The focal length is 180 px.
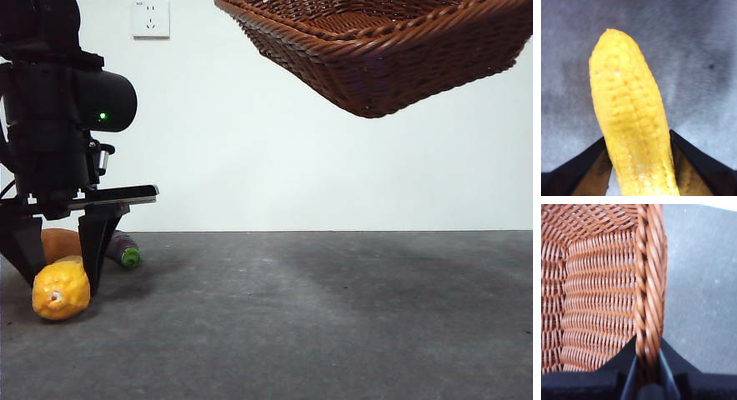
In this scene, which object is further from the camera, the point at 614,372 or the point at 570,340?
the point at 570,340

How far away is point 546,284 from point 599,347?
0.344 feet

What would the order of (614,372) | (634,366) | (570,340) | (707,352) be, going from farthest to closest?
(707,352), (570,340), (634,366), (614,372)

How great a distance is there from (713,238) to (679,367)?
0.529m

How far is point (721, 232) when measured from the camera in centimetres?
53.1

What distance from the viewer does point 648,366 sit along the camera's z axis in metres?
0.090

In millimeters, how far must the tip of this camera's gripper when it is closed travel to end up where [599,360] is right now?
95

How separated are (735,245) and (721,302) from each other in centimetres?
18.6

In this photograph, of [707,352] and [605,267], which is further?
[707,352]

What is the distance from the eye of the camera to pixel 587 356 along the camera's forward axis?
207mm

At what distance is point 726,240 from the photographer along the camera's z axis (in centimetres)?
51.2

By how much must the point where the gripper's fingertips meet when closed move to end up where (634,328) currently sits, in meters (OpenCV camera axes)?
(-0.013, -0.004, 0.050)

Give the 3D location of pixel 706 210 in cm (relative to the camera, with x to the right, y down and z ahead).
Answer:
(21.6, -29.5, 58.3)

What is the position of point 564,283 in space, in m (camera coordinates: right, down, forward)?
(-0.096, -0.024, 0.243)

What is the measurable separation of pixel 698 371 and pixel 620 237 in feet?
0.513

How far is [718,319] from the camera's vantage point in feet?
1.365

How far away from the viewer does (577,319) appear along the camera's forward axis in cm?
22.3

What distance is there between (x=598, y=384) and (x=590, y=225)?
7.40 inches

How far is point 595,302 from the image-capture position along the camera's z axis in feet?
0.687

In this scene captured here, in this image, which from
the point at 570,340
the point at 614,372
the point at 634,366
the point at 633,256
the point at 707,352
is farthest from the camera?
the point at 707,352

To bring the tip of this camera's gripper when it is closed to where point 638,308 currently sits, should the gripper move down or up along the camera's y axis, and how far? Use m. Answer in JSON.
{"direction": "up", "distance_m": 0.026}

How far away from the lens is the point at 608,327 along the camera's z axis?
7.55 inches

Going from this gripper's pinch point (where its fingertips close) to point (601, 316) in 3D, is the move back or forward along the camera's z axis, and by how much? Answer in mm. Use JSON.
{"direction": "forward", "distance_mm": 78}

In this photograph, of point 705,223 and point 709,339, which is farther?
point 705,223

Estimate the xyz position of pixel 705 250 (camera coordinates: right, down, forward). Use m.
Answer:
(0.187, -0.146, 0.511)

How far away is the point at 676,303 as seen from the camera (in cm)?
45.4

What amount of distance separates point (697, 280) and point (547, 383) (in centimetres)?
46.0
